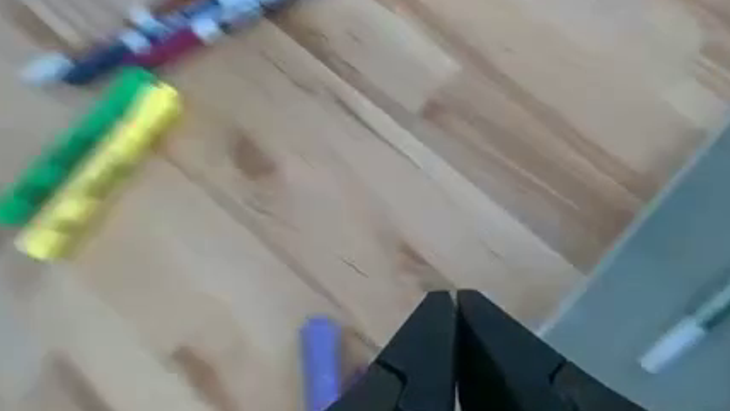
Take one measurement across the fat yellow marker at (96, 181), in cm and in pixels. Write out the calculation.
Physical size ≈ 12.3 cm
Opposite edges: (31, 257), (175, 90)
Apparent size = √((175 − 31)² + (257 − 90)²) = 221 px
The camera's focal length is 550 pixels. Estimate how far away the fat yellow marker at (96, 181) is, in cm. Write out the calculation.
Distance = focal length × physical size / apparent size = 550 × 12.3 / 221 = 30.6 cm
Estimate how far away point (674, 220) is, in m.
0.251
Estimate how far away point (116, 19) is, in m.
0.329
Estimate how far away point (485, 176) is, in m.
0.275
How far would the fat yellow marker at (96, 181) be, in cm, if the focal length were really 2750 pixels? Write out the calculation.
Distance = focal length × physical size / apparent size = 2750 × 12.3 / 221 = 153.1 cm
